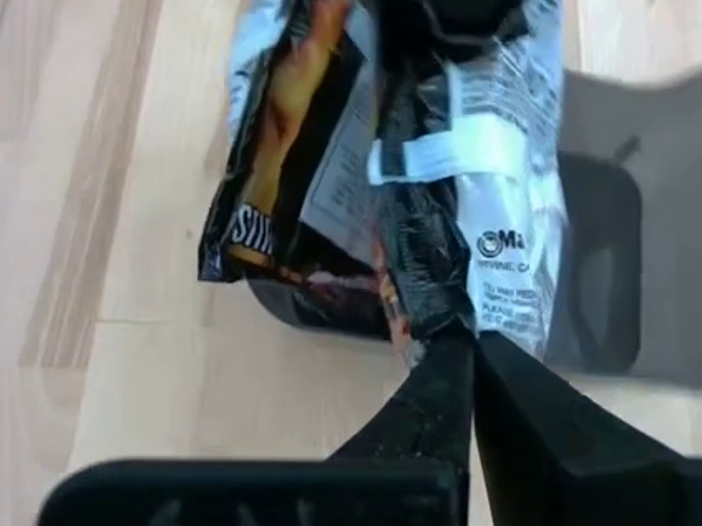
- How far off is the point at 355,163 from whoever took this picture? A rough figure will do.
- Approx. 16 cm.
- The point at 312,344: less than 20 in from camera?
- Yes.
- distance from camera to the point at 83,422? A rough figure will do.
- Approx. 23 cm.
